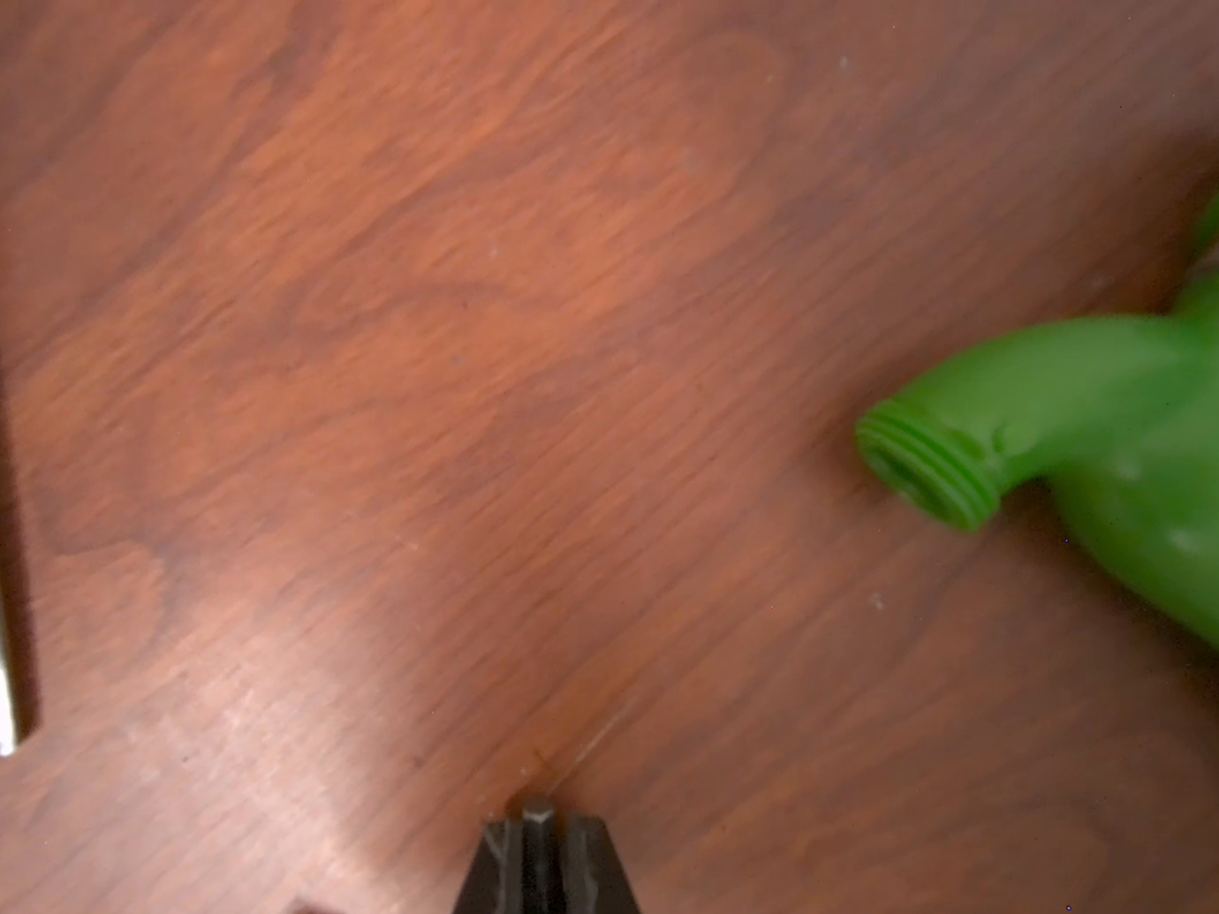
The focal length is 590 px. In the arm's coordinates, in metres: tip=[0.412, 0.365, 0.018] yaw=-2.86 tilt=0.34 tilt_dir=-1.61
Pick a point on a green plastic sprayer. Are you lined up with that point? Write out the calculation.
Green plastic sprayer: at (1197, 440)
Where the gripper would land: (549, 846)
Error right in the image ≈ 0.081 m
Error up in the image ≈ 0.063 m
Image right, in the arm's axes = (cos(yaw), sin(yaw)) = (cos(-2.86), sin(-2.86)) = (-0.961, -0.278)
Image up, in the arm's axes = (-sin(yaw), cos(yaw)) = (0.278, -0.961)
Move = error right × image right + error up × image up = 0.081 × (-0.961, -0.278) + 0.063 × (0.278, -0.961) = (-0.060, -0.083) m
Target = tip + move = (0.412, 0.365) + (-0.060, -0.083) = (0.352, 0.282) m
Distance to move = √((-0.060)² + (-0.083)²) = 0.102 m
Lined up (within 0.02 m)? 0.102 ≥ 0.02, so no
